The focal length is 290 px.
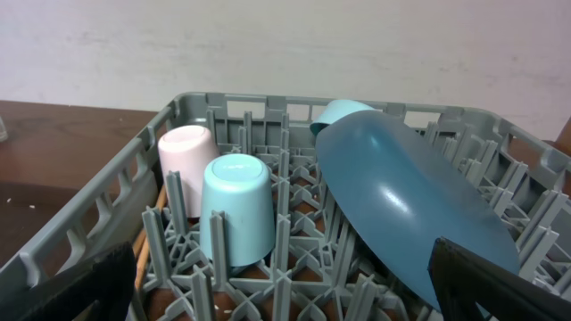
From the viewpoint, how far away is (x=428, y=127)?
46.0 centimetres

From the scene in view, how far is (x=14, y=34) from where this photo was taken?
0.563 meters

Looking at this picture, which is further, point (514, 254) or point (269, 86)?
point (269, 86)

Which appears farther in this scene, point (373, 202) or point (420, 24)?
point (420, 24)

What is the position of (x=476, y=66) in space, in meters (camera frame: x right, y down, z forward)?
(0.374, -0.179, 0.553)

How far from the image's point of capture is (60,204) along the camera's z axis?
0.349 m

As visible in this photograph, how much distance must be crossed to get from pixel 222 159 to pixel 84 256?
130 mm

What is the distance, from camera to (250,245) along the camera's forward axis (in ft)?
0.845

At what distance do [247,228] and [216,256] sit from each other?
3.5 cm

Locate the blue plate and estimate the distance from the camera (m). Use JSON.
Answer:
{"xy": [410, 205], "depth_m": 0.181}

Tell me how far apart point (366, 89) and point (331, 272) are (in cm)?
41.3

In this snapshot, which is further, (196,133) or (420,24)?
(420,24)

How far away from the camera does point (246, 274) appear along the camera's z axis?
0.891 feet

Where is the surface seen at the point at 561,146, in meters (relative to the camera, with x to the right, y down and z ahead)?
(0.582, -0.026, 0.599)

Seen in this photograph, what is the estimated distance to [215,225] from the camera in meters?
0.231

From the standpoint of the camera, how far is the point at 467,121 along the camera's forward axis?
0.459 metres

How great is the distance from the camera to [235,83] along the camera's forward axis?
1.930 ft

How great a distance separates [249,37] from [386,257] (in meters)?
0.483
